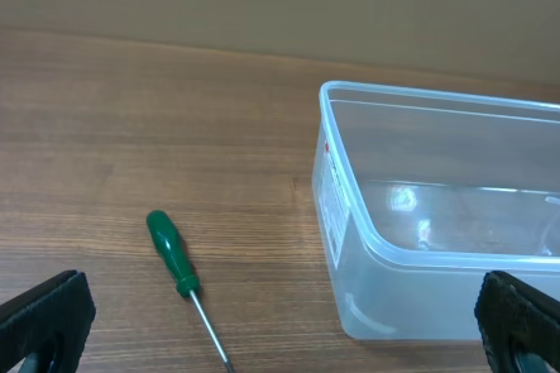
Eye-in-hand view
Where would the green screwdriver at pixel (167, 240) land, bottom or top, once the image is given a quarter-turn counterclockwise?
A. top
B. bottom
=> B
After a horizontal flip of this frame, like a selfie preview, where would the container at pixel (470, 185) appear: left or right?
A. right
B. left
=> B
